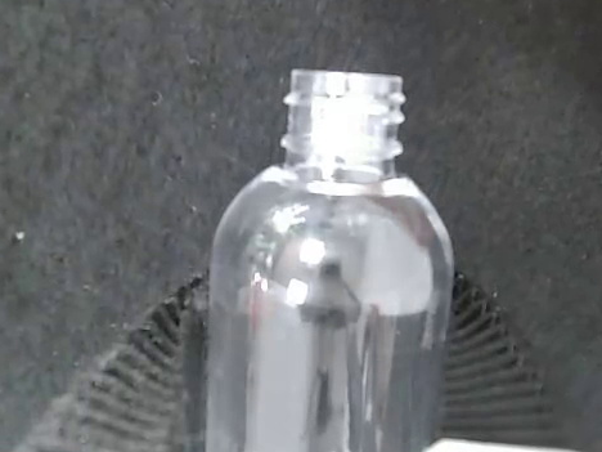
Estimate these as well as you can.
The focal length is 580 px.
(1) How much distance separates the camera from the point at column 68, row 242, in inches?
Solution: Roughly 5.3 in.
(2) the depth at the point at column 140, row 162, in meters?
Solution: It's about 0.132 m away.
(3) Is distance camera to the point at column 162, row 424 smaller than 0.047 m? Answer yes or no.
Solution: no
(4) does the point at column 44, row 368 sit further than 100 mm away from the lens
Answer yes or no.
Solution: yes
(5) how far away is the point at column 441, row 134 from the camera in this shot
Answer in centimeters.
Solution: It's about 13.5 cm away.
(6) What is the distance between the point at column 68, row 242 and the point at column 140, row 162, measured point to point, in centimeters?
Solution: About 2.5 cm apart.
